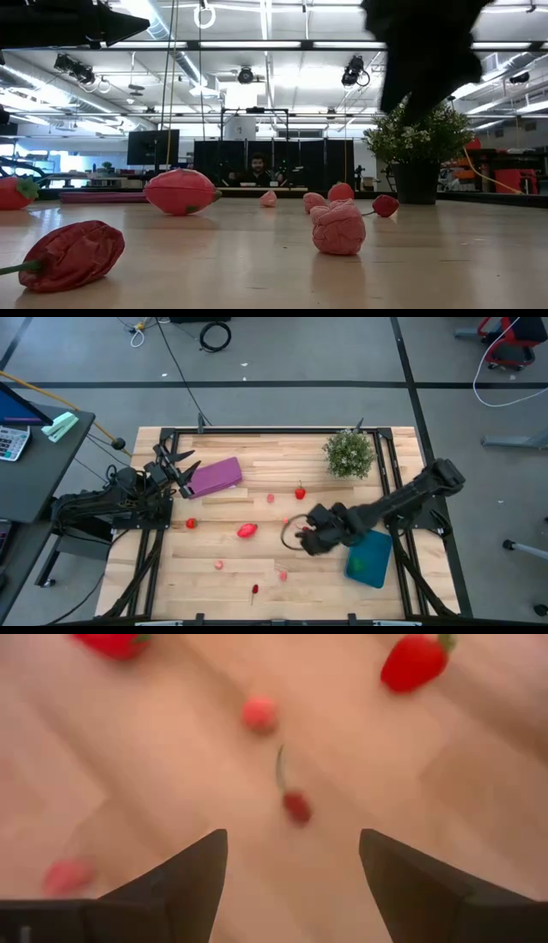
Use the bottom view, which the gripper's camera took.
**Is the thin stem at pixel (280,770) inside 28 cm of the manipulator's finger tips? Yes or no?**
yes

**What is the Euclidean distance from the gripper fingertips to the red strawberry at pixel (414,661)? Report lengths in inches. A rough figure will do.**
~6 in

